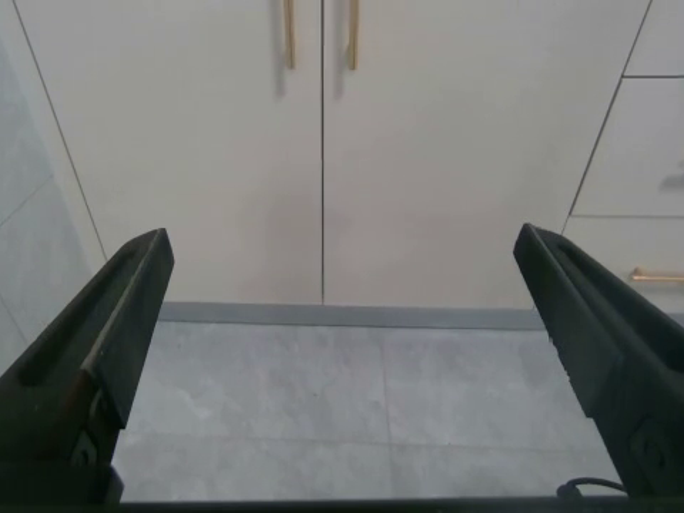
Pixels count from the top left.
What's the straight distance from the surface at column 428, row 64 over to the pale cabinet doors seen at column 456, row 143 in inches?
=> around 5.2 inches
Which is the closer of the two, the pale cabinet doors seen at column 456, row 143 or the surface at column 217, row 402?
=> the pale cabinet doors seen at column 456, row 143
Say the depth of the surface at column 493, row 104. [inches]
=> around 27.3 inches
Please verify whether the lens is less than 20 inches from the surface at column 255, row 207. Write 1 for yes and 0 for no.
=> 0
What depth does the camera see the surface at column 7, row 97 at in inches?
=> around 25.2 inches
